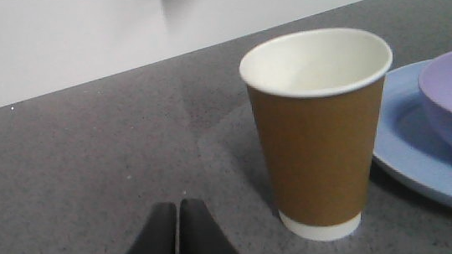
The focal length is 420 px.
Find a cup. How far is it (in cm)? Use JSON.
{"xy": [315, 80], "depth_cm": 30.2}
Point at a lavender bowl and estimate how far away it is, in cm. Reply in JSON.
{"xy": [436, 76], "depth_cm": 35.8}
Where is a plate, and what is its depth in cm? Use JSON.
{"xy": [410, 150], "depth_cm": 32.4}
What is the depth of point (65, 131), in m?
0.50
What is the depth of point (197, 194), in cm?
35.3
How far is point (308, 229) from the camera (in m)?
0.29
